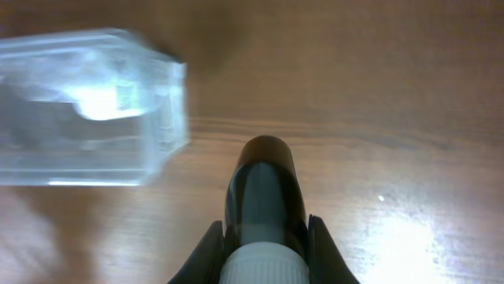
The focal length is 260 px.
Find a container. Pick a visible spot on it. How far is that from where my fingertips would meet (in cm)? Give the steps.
Where the fingertips would meet: pixel (249, 235), depth ≈ 9.5 cm
Container: pixel (116, 99), depth ≈ 22.9 cm
Forward = object depth - fingertip depth = 22.9 - 9.5 = 13.4 cm
Right of the fingertips ≈ -12.0 cm
Down from the fingertips ≈ -7.3 cm
Distance = √(forward² + right² + down²) = √(13.4² + (-12.0)² + (-7.3)²) = 19.4 cm
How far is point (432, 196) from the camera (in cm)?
28.0
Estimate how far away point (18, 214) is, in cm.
39.7
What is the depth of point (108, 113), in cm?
23.3
